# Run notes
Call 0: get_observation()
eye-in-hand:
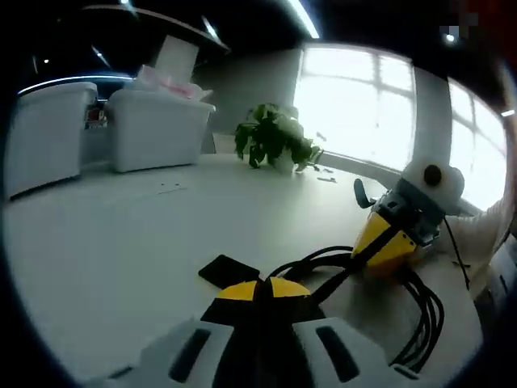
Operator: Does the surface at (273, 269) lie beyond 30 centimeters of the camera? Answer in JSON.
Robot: {"estimate": false}
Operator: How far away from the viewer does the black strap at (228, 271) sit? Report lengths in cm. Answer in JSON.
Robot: {"estimate_cm": 13.9}
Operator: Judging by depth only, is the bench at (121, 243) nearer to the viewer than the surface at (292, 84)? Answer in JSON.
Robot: {"estimate": true}
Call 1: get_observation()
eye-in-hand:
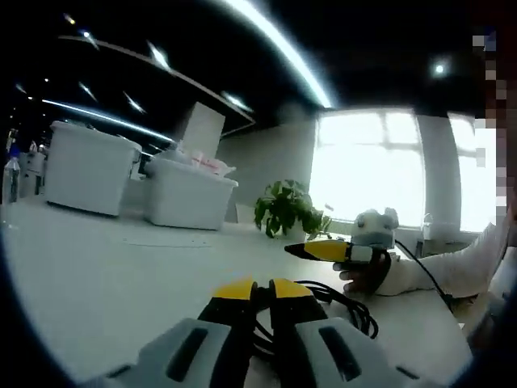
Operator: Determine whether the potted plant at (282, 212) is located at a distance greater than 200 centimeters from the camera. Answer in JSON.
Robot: {"estimate": false}
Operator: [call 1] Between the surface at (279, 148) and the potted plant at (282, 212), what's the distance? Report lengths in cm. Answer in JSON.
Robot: {"estimate_cm": 240.1}
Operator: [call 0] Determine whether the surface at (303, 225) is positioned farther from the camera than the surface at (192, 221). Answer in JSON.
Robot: {"estimate": true}
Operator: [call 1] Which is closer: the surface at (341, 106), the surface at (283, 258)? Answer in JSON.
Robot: {"estimate": "surface at (283, 258)"}
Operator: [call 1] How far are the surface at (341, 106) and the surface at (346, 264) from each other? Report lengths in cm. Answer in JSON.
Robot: {"estimate_cm": 296.3}
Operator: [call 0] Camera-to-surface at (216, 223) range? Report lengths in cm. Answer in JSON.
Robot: {"estimate_cm": 22.2}
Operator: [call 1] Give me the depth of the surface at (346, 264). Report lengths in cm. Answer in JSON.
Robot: {"estimate_cm": 20.7}
